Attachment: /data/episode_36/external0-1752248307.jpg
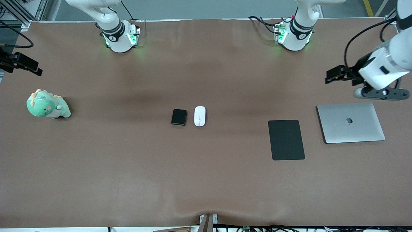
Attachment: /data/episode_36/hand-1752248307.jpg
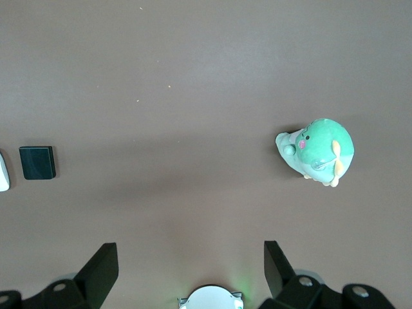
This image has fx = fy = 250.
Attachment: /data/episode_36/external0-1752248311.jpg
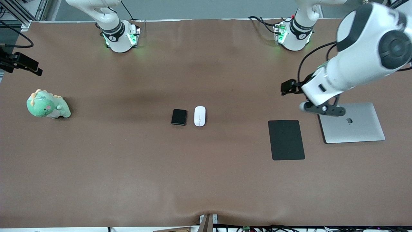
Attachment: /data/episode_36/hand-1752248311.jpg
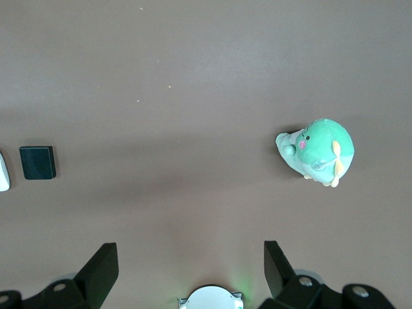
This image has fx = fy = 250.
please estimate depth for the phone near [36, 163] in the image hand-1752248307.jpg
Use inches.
24.1 inches
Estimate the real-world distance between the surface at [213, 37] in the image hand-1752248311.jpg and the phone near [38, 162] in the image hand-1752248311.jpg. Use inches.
20.6 inches
